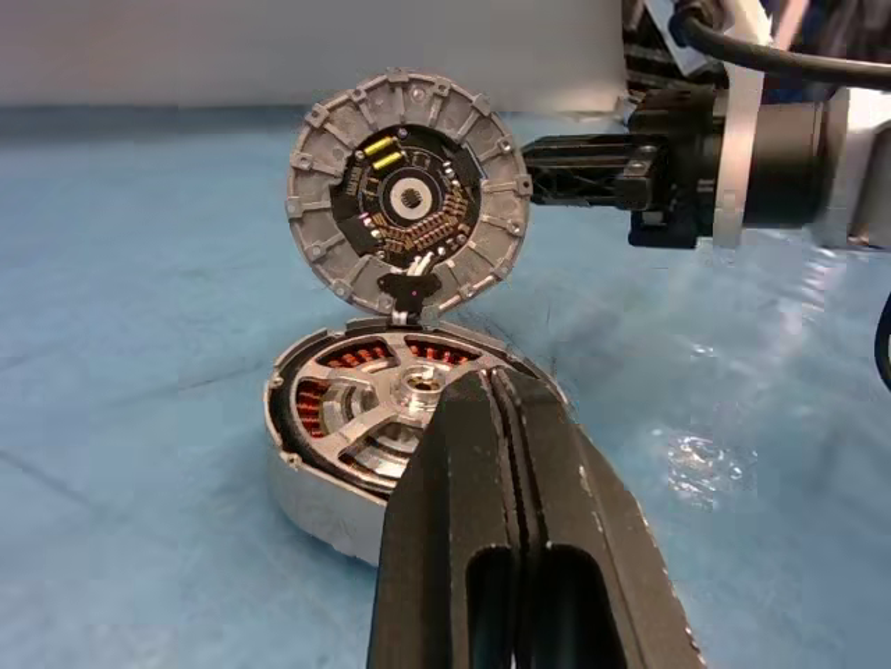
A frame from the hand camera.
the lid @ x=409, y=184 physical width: 8.8 centimeters.
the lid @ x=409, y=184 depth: 20.2 centimeters.
